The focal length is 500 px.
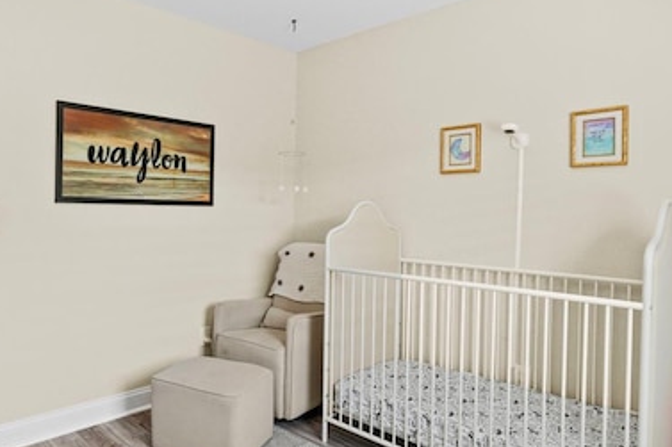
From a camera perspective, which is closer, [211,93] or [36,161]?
[36,161]

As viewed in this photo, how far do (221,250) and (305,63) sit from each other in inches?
61.9

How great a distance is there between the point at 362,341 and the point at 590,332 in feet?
3.46

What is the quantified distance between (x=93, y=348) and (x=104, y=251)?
547 millimetres

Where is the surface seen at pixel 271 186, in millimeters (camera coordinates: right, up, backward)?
(-499, 280, -3690)

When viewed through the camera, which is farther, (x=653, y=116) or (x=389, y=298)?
(x=389, y=298)

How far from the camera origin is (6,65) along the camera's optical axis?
2.20m

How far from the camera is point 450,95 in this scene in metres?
3.05

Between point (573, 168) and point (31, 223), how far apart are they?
272 cm

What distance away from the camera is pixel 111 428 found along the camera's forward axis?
8.56 feet

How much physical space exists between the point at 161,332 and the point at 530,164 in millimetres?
2291

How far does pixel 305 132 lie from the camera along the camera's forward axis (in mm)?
3785

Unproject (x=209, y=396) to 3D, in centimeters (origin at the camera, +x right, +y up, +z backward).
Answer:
(-61, -82, -229)

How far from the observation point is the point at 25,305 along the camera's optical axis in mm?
2319

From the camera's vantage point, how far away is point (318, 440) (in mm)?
2714

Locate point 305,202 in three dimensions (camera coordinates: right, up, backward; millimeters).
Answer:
(-254, 163, -3790)

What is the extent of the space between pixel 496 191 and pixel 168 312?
6.68 ft

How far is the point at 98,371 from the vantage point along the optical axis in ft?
8.71

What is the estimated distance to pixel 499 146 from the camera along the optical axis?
2.89 meters

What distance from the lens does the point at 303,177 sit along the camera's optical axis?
379 centimetres

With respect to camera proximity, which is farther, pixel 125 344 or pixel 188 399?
pixel 125 344
